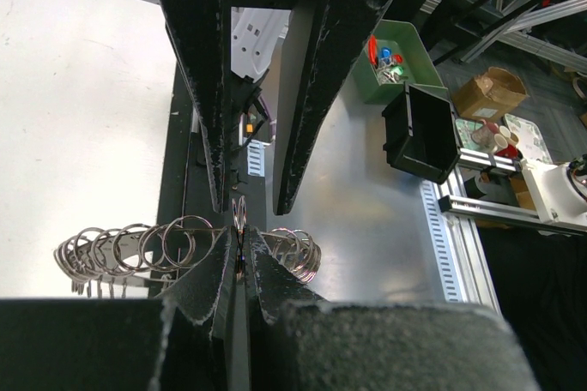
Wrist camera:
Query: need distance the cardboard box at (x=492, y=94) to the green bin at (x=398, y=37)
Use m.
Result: 1.722m
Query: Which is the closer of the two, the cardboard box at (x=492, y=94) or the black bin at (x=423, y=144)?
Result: the black bin
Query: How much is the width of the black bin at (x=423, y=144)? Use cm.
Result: 14.8cm
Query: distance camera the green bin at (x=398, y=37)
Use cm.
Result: 90.5cm
